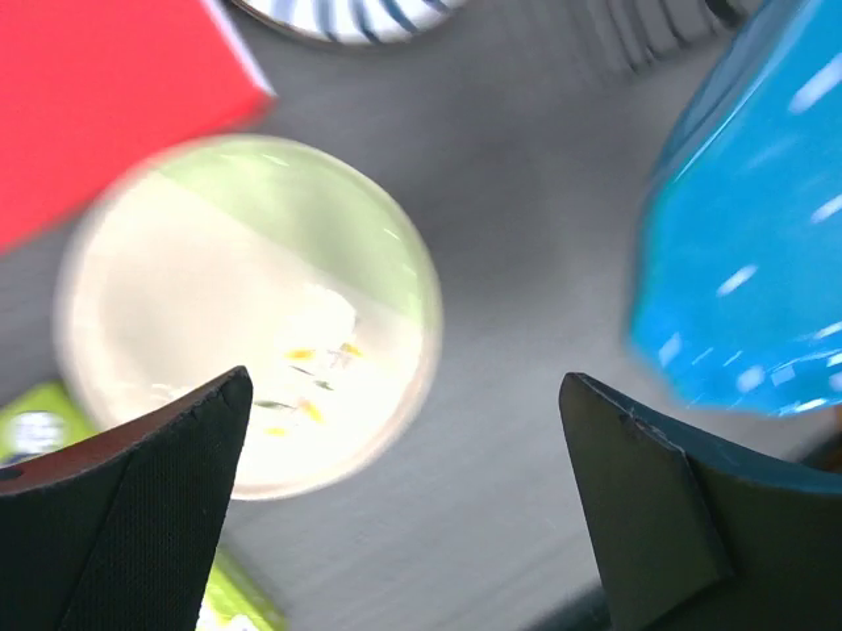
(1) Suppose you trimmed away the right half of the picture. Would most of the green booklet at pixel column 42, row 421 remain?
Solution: yes
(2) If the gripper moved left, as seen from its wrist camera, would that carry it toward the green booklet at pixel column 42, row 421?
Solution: yes
